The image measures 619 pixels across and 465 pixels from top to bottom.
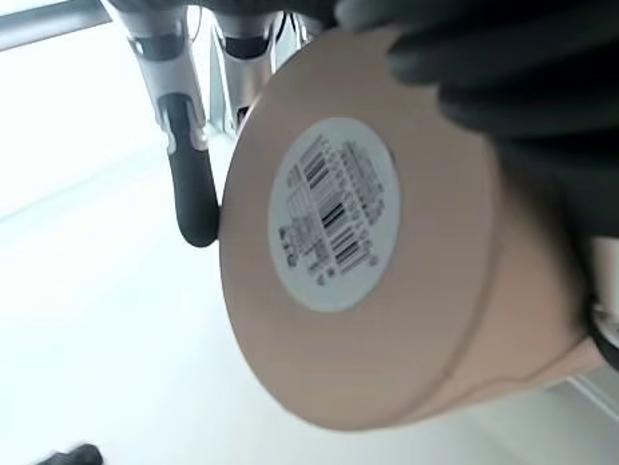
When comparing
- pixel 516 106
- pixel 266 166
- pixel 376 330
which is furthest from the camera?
pixel 266 166

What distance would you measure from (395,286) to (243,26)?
0.09 meters

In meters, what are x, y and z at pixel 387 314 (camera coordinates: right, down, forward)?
(0.014, 0.015, 0.076)

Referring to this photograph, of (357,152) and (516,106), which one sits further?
(357,152)

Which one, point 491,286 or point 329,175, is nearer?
point 491,286

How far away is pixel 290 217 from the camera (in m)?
0.10

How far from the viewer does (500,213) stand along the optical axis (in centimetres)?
6.4

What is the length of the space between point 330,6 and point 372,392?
0.262 feet

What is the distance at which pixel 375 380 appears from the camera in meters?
0.08

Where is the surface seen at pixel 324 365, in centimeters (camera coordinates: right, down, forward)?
(0.3, 2.7, 8.5)

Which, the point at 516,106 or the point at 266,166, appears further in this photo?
the point at 266,166

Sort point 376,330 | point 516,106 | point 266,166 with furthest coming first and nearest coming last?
1. point 266,166
2. point 376,330
3. point 516,106

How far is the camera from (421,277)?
7.2 centimetres

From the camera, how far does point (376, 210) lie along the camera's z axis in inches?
3.08

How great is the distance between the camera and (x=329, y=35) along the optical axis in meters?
0.09

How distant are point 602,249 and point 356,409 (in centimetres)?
5.2

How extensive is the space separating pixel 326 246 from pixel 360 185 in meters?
0.01

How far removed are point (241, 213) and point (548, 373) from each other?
0.261ft

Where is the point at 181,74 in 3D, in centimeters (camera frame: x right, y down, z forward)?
(-3.9, -4.8, 12.5)

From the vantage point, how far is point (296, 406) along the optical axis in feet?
0.30

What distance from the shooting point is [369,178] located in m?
0.08

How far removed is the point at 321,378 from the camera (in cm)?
8.6
